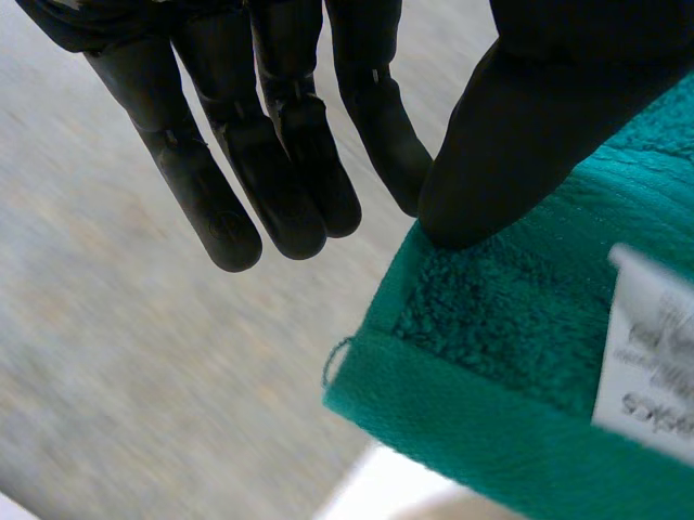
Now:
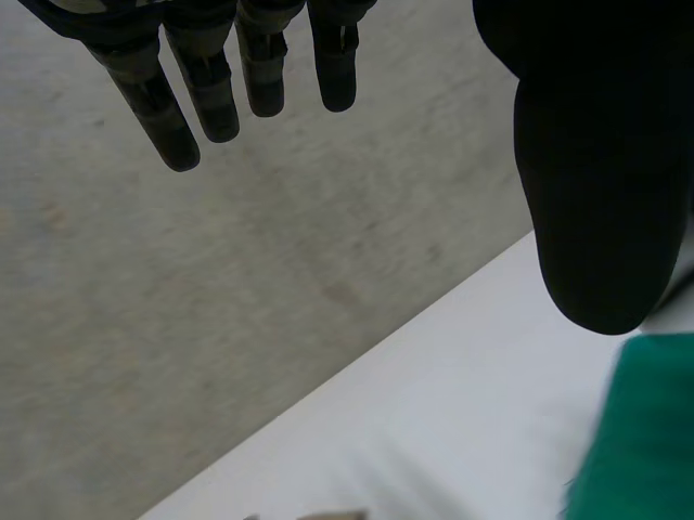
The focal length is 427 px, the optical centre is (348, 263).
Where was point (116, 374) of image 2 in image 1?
[258, 366]
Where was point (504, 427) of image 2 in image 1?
out of view
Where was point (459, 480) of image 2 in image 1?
out of view
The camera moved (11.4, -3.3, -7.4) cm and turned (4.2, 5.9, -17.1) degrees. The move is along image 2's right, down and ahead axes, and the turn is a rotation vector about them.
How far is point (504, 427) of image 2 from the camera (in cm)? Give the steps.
Same point in image 1: out of view, so can't triangulate
Depth by eye ≈ 34.4 cm
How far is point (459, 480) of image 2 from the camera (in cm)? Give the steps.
Same point in image 1: out of view, so can't triangulate
Depth by eye ≈ 31.8 cm
